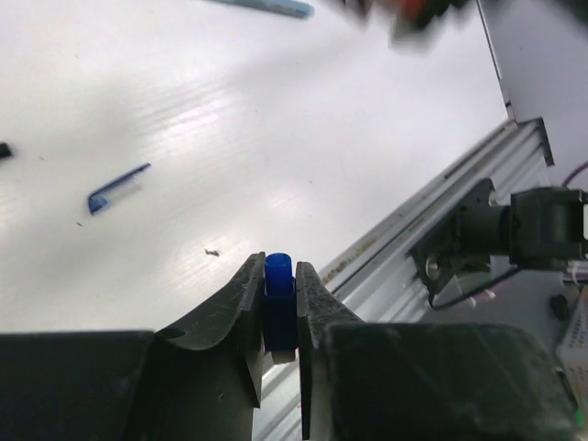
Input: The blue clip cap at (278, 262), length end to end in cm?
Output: 1.5 centimeters
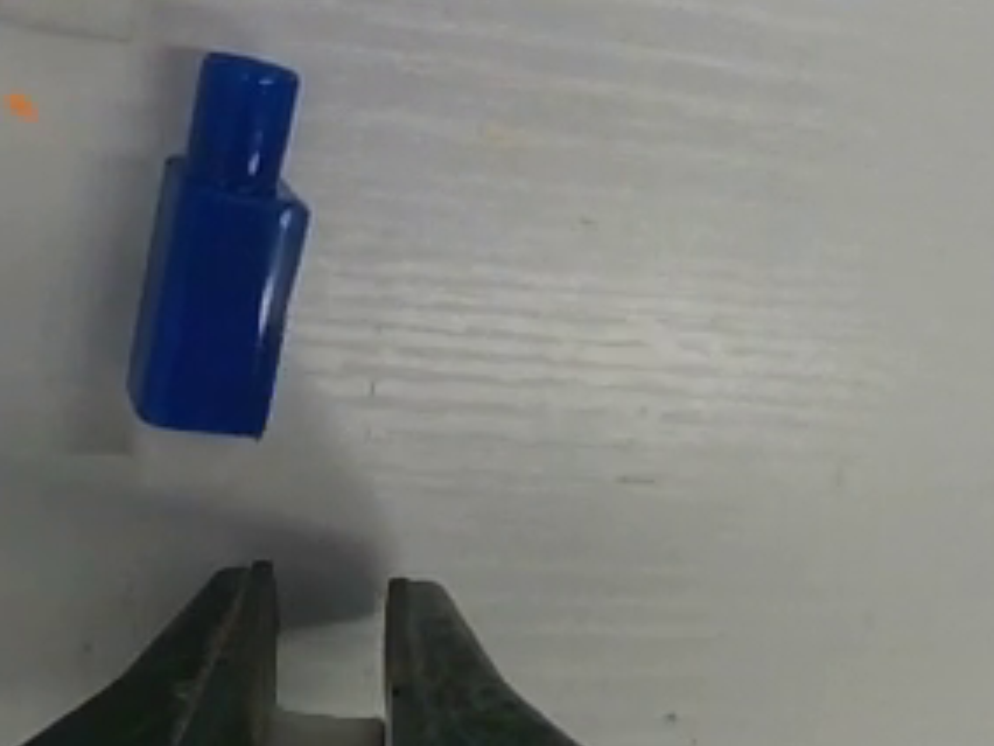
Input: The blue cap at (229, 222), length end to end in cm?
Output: 3.3 centimeters
